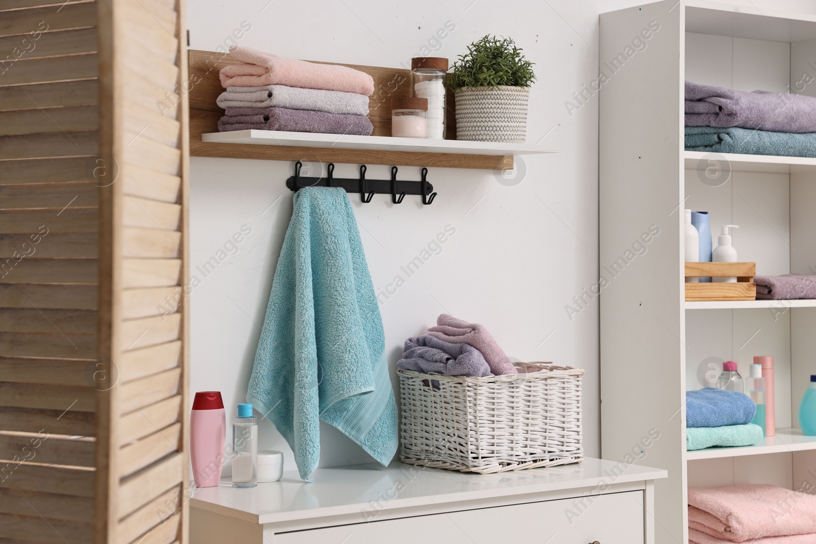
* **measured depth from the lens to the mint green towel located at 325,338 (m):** 2.57
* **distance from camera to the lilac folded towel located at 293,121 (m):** 2.47
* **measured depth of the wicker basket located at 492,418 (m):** 2.57
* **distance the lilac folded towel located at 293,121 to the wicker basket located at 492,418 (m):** 0.73
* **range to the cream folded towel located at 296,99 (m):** 2.48
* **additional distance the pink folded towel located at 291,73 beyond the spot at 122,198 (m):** 1.00
